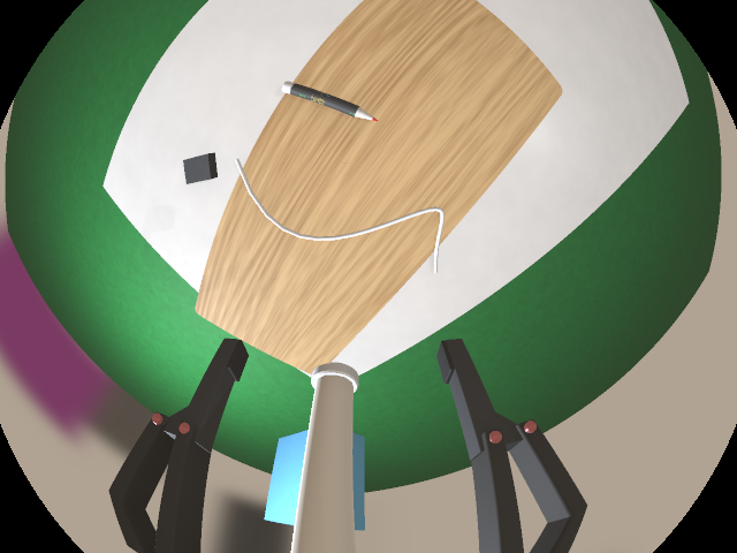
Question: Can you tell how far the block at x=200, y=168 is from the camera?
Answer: 23.7 cm.

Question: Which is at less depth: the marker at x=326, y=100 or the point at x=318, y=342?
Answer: The marker at x=326, y=100.

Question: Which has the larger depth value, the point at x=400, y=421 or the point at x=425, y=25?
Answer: The point at x=400, y=421.

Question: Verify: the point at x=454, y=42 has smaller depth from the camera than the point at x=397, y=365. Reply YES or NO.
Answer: YES.

